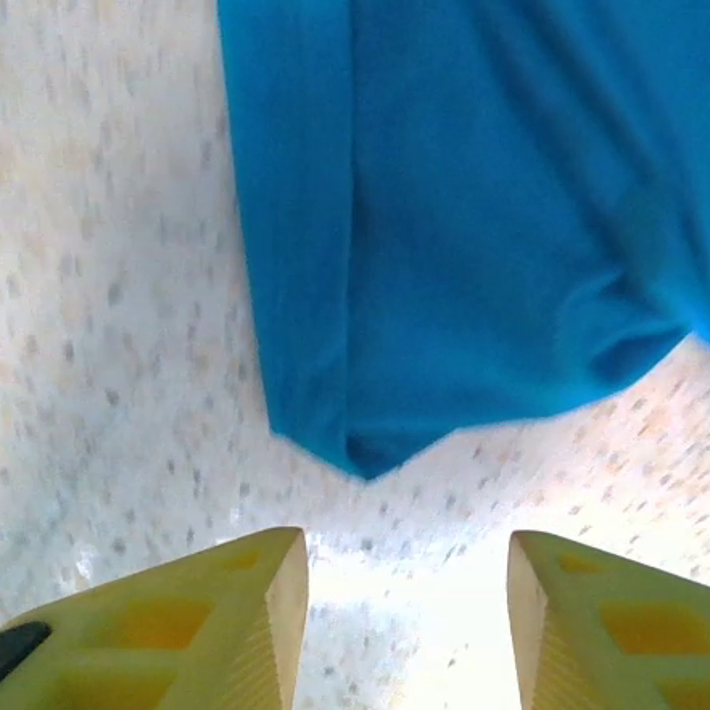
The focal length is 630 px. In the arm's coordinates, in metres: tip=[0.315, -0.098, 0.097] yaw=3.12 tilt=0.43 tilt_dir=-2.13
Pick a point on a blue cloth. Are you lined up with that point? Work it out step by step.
Blue cloth: pixel (528, 166)
Going straight down, the gripper lands at: (343, 432)
Gap right in the image ≈ 0.050 m
Gap up in the image ≈ 0.070 m
Image right, in the arm's axes = (cos(yaw), sin(yaw)) = (cos(3.12), sin(3.12)) = (-1.000, 0.022)
Image up, in the arm's axes = (-sin(yaw), cos(yaw)) = (-0.022, -1.000)
Move = gap right × image right + gap up × image up = 0.050 × (-1.000, 0.022) + 0.070 × (-0.022, -1.000) = (-0.052, -0.069) m
Target = tip + move = (0.315, -0.098) + (-0.052, -0.069) = (0.263, -0.167) m
Length of the move = √((-0.052)² + (-0.069)²) = 0.086 m
Lined up (within 0.02 m)? 0.086 ≥ 0.02, so no
